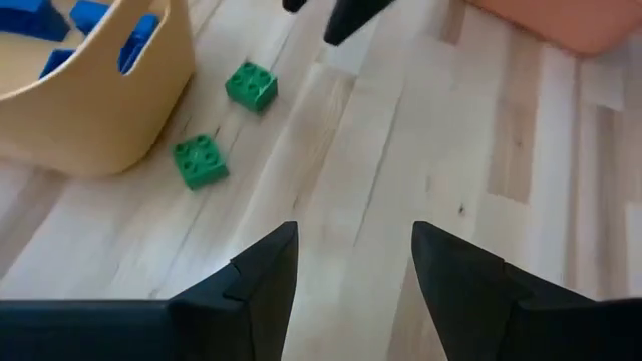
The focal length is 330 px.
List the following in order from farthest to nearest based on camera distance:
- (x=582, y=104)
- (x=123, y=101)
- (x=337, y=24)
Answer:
(x=582, y=104)
(x=123, y=101)
(x=337, y=24)

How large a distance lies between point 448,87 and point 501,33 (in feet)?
0.345

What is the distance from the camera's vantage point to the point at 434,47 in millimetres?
333

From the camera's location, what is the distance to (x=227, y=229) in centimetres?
24.6

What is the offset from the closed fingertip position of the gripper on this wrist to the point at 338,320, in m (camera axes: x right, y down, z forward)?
(0.001, 0.077, 0.120)

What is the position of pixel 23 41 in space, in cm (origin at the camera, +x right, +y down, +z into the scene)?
(-26.6, -12.7, 28.6)

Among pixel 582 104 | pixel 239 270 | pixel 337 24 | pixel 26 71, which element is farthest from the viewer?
pixel 582 104

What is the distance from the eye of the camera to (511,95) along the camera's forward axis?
0.319 meters

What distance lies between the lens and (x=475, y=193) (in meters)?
0.276

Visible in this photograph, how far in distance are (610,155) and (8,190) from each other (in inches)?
20.11

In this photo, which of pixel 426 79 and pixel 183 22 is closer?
pixel 183 22

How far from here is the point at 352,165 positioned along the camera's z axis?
0.275 metres

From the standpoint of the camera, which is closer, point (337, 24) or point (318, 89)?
point (337, 24)

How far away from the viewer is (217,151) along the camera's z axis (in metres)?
0.248

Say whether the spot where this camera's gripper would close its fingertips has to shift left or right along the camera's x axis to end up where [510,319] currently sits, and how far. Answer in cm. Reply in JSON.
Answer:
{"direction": "right", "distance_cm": 2.2}

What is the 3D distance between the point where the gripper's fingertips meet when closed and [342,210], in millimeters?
150

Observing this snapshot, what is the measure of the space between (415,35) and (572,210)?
8.74 inches

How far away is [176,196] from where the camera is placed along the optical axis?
0.251m

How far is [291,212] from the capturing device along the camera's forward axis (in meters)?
0.256

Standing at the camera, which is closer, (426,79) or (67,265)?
(67,265)

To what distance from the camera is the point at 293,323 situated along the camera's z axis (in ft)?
0.743

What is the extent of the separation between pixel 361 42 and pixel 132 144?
23.0 centimetres

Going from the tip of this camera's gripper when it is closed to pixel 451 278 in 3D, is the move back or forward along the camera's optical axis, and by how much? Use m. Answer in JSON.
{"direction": "back", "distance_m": 0.032}

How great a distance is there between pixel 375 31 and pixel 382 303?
0.263 metres

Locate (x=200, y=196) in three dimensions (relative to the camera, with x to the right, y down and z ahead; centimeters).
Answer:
(-9.6, 0.9, 25.3)

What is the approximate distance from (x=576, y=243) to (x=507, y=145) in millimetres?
99

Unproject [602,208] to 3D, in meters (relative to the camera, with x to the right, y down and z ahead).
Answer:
(0.245, 0.021, 0.282)
